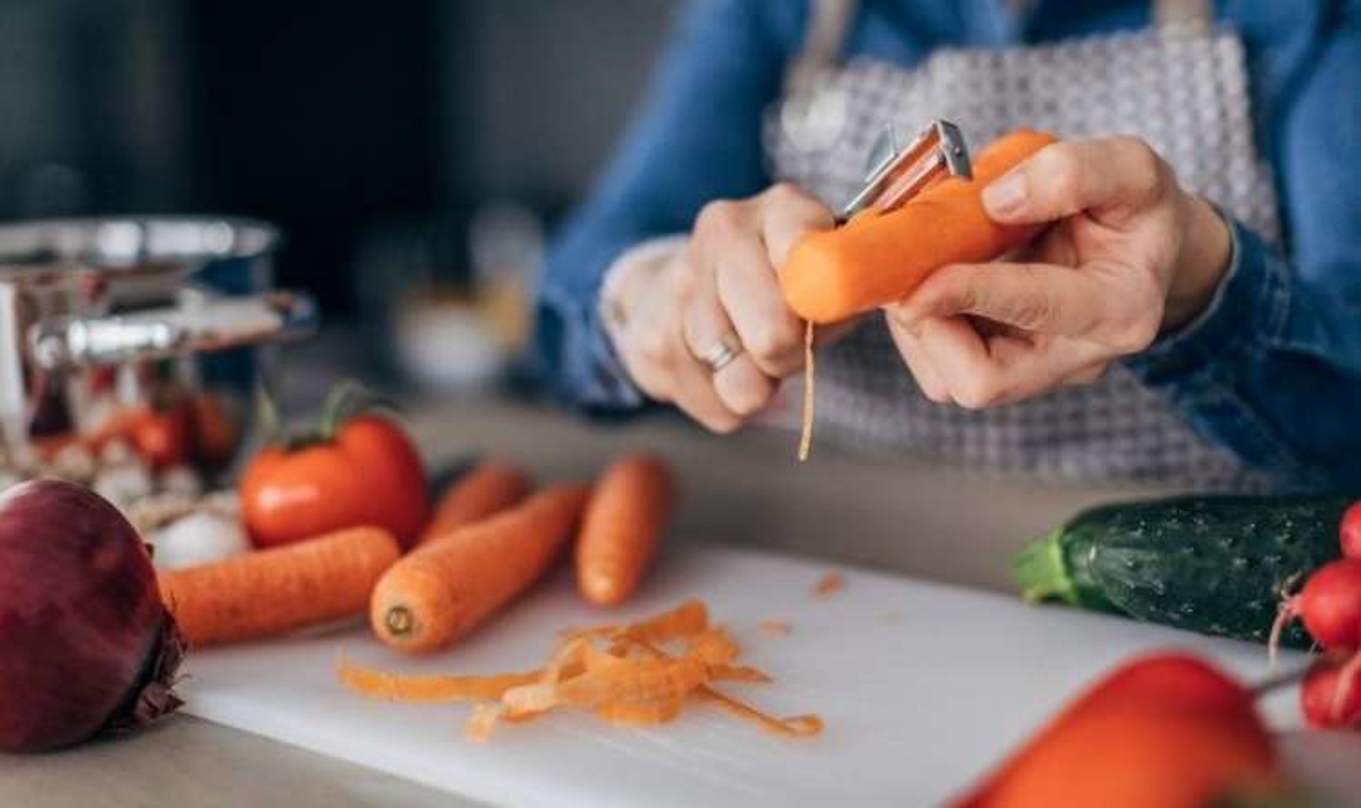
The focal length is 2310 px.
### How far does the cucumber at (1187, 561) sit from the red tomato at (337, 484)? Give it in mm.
358 millimetres

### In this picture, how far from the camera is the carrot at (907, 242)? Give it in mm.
814 millimetres

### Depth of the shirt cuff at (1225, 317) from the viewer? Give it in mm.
977 millimetres

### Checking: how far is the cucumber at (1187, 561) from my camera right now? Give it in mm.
907 millimetres

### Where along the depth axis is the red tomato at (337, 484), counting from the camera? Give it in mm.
994 millimetres

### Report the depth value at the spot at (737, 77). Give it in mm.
1333 millimetres

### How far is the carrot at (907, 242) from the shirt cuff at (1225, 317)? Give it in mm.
223 millimetres

